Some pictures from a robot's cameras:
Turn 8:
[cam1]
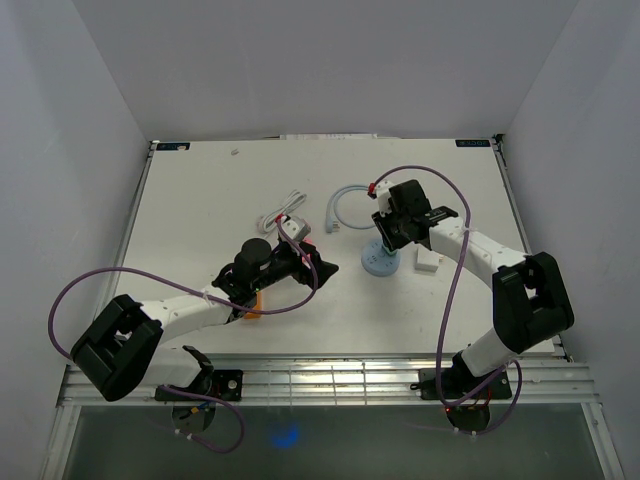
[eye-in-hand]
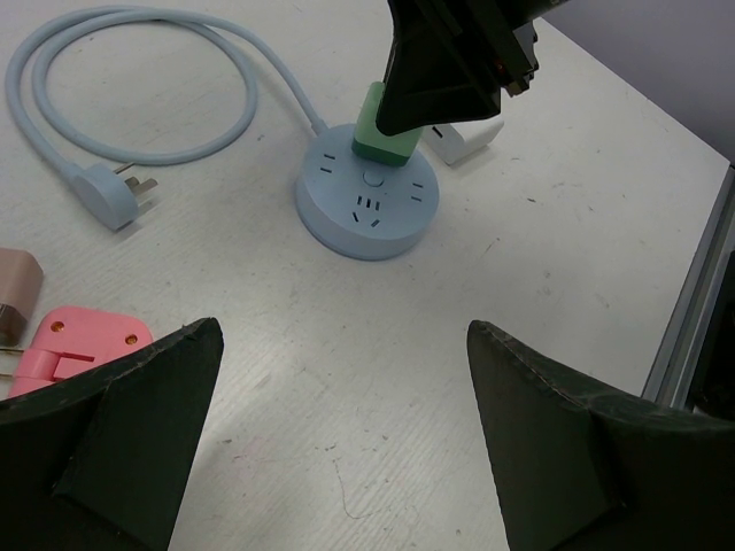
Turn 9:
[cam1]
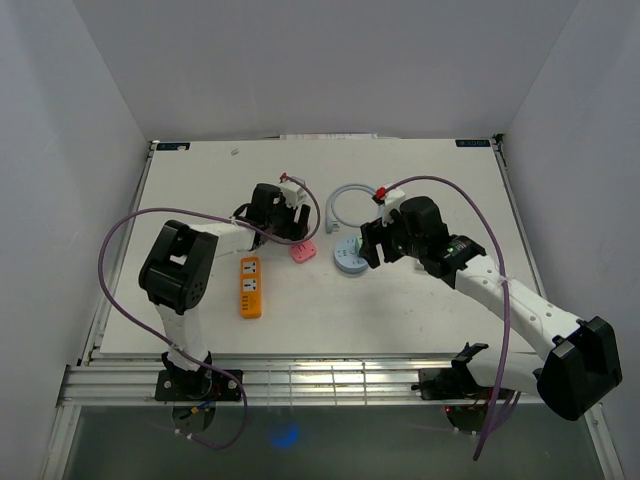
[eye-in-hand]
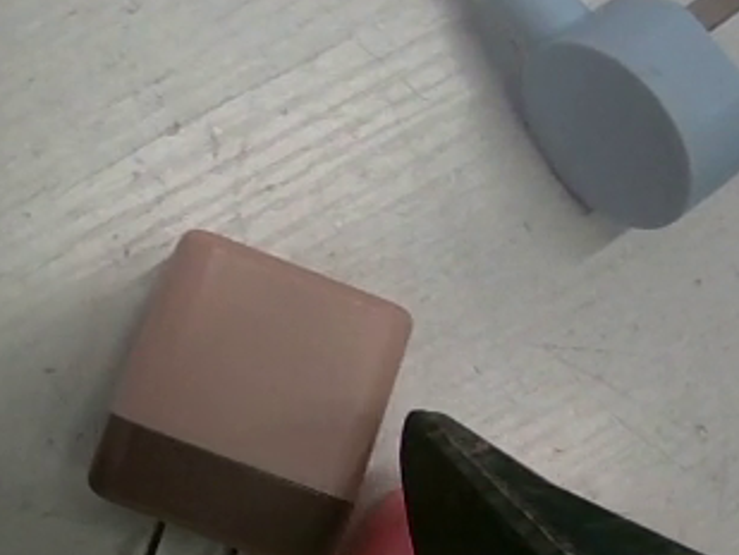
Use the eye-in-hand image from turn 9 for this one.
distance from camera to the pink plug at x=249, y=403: 142 mm
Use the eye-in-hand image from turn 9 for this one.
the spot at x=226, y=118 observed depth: 170 mm
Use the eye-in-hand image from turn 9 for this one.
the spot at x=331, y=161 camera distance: 175 mm
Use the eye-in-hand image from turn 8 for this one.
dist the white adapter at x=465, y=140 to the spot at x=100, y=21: 296 mm
